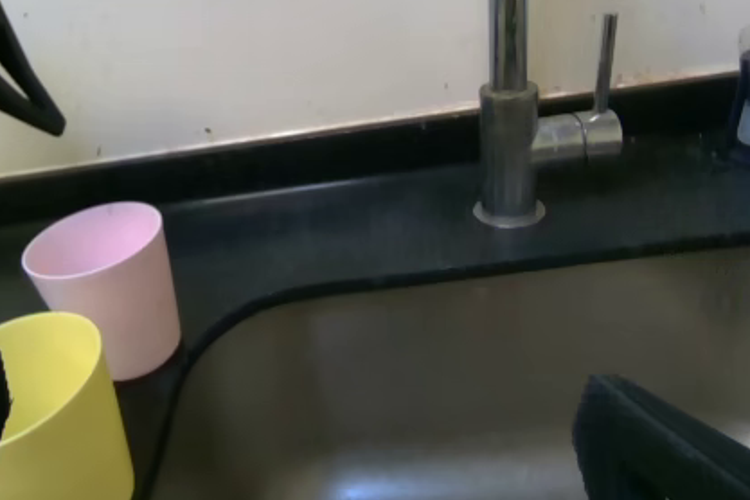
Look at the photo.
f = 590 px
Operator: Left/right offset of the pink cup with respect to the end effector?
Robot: 3.9 in to the left
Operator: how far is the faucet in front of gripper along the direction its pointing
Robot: around 11.7 in
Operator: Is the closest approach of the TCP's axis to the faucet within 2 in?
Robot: no
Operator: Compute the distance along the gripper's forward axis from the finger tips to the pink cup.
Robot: around 6.6 in
